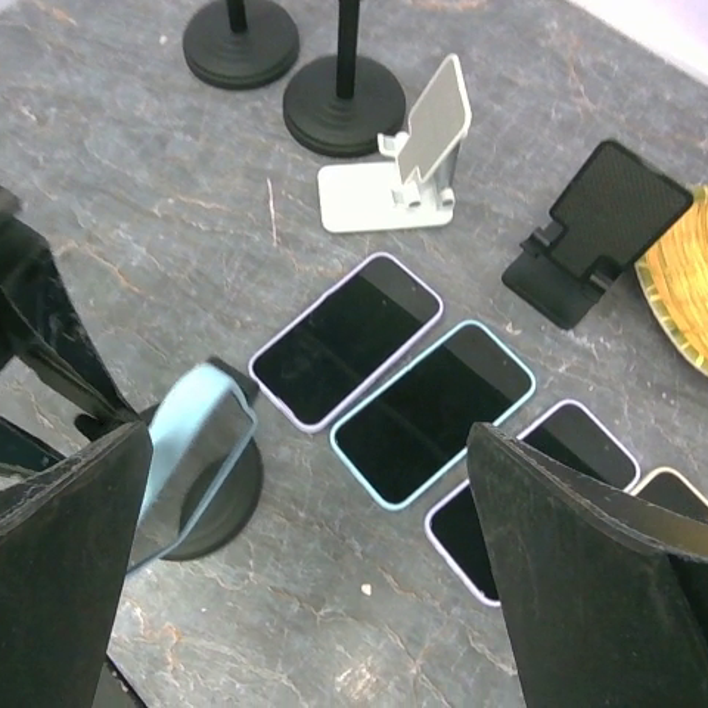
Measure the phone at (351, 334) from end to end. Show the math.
True size ≈ 15.0 cm
Opposite edges: (274, 403), (417, 277)
Size in pixels = √((417 − 274)² + (403 − 277)²) = 191 px
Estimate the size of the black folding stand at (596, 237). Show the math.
True size ≈ 13.1 cm
Opposite edges: (539, 310), (651, 167)
Size in pixels = √((651 − 539)² + (310 − 167)²) = 182 px
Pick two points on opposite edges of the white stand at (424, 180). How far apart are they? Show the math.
True size ≈ 8.2 cm
Opposite edges: (385, 136), (452, 211)
Size in pixels = √((452 − 385)² + (211 − 136)²) = 101 px
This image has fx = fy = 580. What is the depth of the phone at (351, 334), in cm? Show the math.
Depth = focal length × true size ÷ size in pixels = 580 × 15.0 ÷ 191 = 45.5 cm
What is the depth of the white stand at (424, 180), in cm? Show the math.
Depth = focal length × true size ÷ size in pixels = 580 × 8.2 ÷ 101 = 47.1 cm
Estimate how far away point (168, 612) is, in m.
0.382
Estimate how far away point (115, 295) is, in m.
0.465
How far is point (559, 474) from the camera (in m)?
0.105
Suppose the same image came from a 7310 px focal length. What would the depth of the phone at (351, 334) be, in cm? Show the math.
Depth = focal length × true size ÷ size in pixels = 7310 × 15.0 ÷ 191 = 574.1 cm
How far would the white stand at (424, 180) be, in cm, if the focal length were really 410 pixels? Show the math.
Depth = focal length × true size ÷ size in pixels = 410 × 8.2 ÷ 101 = 33.3 cm
